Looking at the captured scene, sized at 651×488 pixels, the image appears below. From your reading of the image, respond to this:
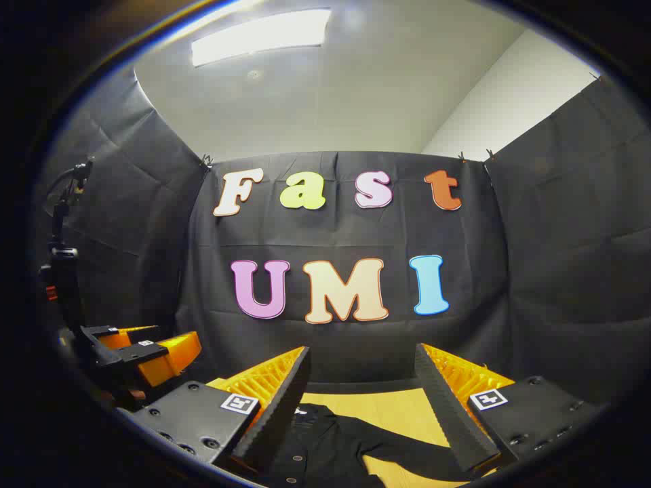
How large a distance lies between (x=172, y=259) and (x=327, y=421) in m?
1.090

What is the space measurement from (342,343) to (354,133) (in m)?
2.396

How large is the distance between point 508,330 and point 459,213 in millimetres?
747

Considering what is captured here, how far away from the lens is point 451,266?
2.969 ft

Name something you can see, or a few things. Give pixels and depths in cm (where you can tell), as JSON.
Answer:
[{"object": "cable", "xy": [57, 180]}, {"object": "garment", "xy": [324, 440]}, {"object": "table", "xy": [395, 407], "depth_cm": 52.7}]

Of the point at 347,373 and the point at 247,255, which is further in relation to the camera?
the point at 247,255

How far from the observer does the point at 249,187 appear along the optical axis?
114.8 centimetres

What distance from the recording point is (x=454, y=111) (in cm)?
164.0

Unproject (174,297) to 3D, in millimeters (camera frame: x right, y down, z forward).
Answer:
(-834, 291, 973)

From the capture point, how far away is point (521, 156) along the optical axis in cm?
80.5

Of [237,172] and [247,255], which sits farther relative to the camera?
[237,172]

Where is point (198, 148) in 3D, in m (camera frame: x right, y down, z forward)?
(-1.638, -1.384, 2.236)

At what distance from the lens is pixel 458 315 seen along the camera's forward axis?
82.2 centimetres

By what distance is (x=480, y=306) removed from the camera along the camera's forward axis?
0.820 m

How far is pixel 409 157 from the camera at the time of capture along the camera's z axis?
1.152 metres

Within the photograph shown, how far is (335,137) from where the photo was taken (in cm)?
236.2

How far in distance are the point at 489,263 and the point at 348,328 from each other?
776mm

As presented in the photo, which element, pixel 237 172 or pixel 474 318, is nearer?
pixel 474 318
